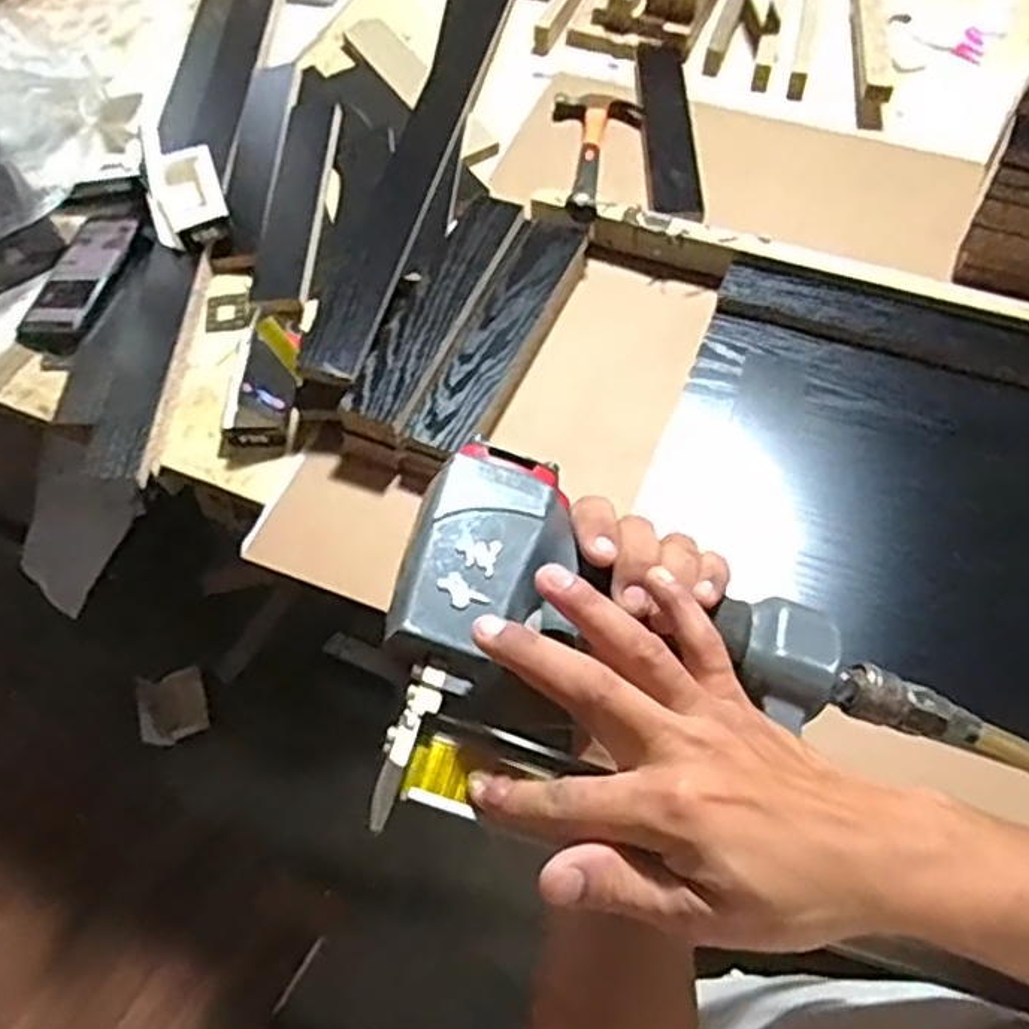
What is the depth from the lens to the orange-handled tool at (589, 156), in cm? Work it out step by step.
Opposite edges: (589, 94), (589, 221)
True size across the line of sight ≈ 13.7 cm
Size in pixels = 221 - 94 = 127 px
Focal length ≈ 870 px
Distance = focal length · true size / size in pixels = 870 · 13.7 / 127 = 93.9 cm
